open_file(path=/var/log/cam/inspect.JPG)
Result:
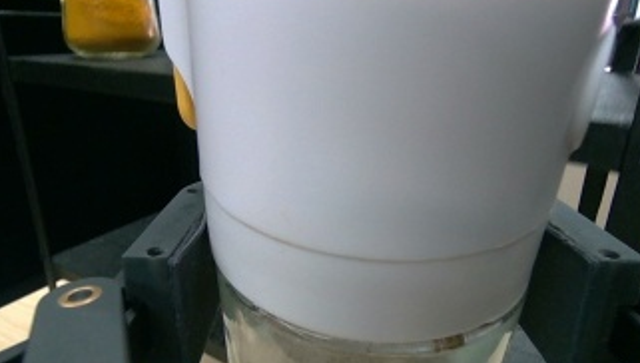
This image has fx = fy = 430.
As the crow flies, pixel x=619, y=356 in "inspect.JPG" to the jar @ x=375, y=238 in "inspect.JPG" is 5.1 centimetres.
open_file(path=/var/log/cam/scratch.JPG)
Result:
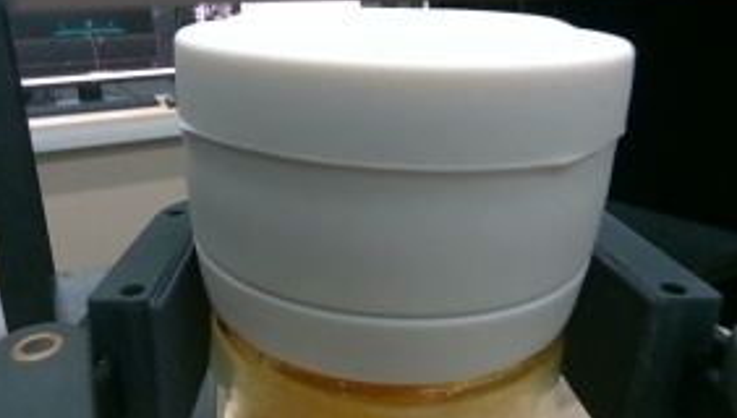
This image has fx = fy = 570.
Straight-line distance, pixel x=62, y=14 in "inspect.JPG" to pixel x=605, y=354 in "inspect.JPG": 33.1 centimetres.
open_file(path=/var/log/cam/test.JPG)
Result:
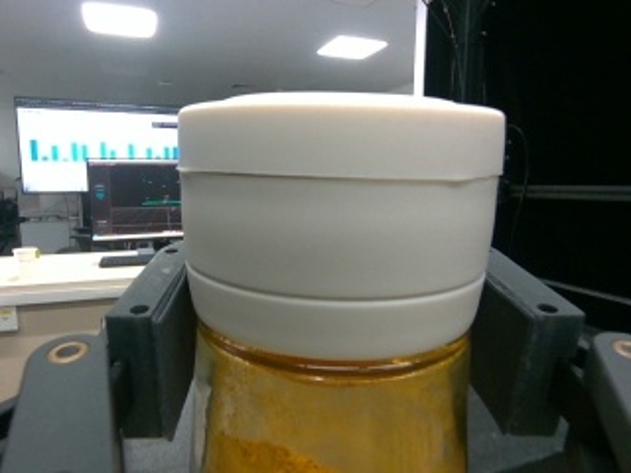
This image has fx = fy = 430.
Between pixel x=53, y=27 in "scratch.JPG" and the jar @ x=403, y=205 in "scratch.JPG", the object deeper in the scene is pixel x=53, y=27 in "scratch.JPG".
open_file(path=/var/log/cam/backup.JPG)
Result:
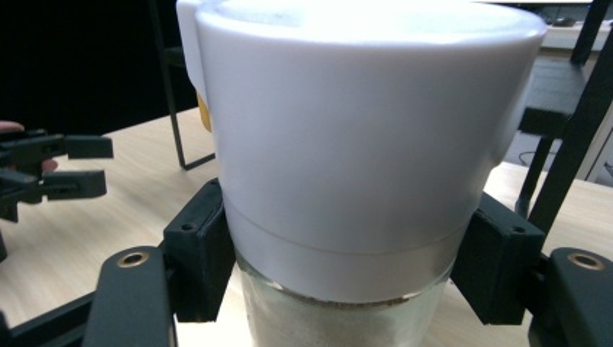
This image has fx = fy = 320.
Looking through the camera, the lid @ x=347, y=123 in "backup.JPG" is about 4.9 centimetres away.
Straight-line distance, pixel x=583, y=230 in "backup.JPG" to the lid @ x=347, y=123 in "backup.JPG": 43.8 centimetres.
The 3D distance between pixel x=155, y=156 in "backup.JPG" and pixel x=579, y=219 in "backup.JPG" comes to 57.8 centimetres.
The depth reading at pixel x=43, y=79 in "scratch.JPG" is 151.1 centimetres.
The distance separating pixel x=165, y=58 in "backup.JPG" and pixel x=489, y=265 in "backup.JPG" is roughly 35.6 centimetres.
